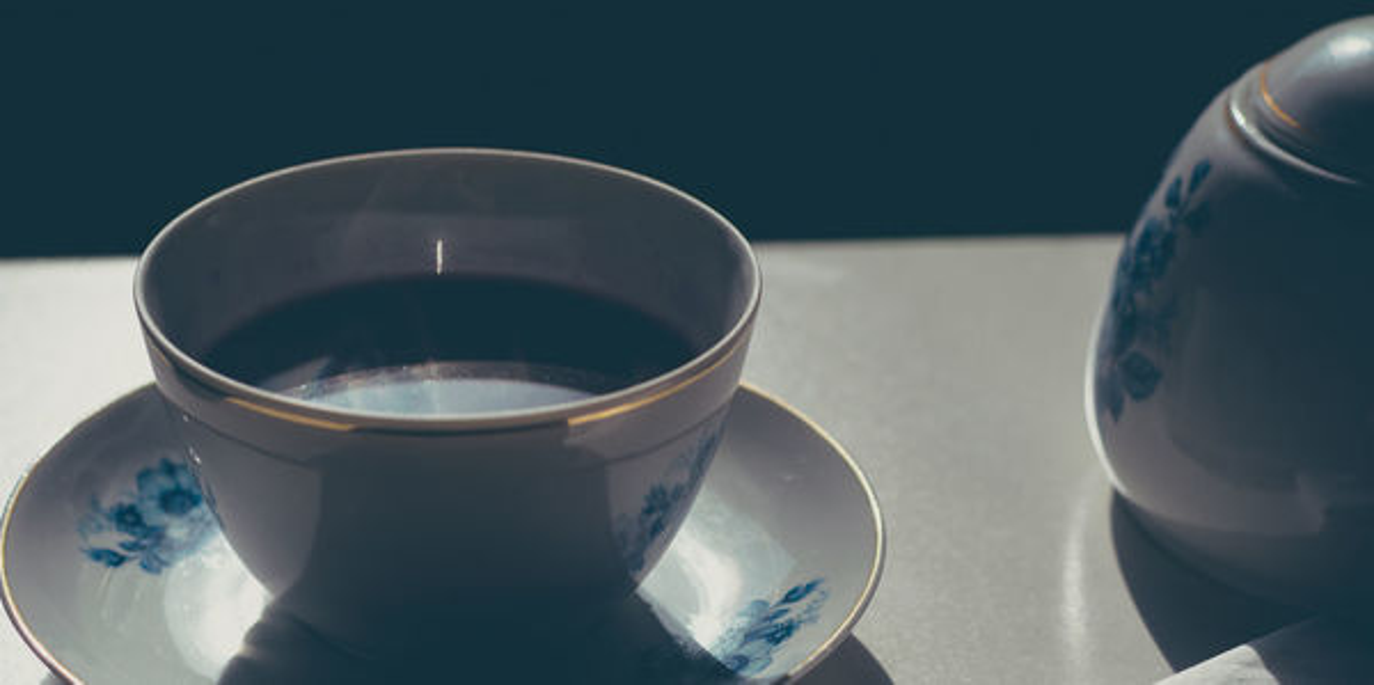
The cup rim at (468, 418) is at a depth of 0.331 meters.
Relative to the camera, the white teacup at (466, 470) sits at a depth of 0.336 meters.
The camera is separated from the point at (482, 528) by 0.344 meters.
